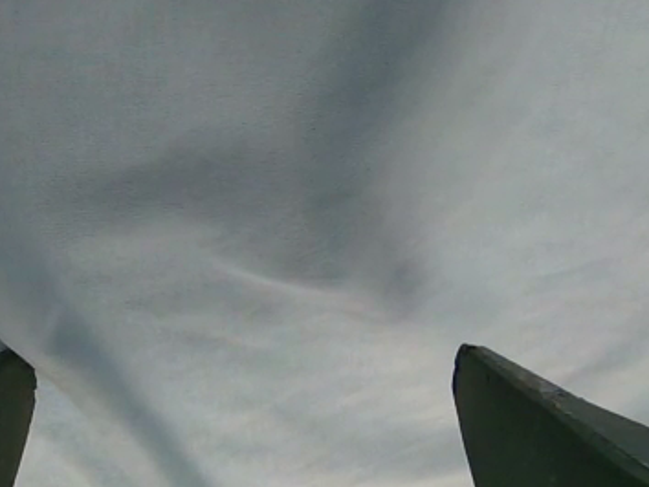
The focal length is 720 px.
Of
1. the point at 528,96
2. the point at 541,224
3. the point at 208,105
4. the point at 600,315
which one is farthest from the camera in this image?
the point at 600,315

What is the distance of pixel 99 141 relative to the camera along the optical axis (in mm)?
121

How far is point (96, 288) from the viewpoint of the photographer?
0.451 ft

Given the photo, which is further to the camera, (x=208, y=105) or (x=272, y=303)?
(x=272, y=303)

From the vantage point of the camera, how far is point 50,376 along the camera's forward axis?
5.74 inches

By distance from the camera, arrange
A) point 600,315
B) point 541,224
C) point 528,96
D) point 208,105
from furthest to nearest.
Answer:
point 600,315
point 541,224
point 528,96
point 208,105

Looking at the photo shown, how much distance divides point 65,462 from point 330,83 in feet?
0.347

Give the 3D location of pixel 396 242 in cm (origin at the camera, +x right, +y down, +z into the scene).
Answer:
(1.5, 0.0, 15.9)

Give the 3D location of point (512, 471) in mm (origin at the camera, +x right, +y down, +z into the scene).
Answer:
(30, 37, 118)

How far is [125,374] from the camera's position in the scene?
15.3cm

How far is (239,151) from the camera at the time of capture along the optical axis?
13.2cm

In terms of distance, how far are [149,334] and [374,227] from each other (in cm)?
5.3

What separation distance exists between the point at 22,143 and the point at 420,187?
7.9 centimetres

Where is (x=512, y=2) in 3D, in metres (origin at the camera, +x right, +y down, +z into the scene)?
(0.033, -0.043, 0.135)

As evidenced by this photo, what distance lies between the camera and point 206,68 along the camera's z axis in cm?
12.1

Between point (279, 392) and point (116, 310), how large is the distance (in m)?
0.050

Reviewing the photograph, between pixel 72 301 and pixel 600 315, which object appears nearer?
pixel 72 301

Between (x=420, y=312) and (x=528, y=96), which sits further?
(x=420, y=312)

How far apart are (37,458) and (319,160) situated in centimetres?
9.4

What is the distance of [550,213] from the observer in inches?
6.74

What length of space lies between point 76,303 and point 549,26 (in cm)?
10.5

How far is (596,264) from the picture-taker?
18.8 cm

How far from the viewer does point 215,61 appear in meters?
0.121
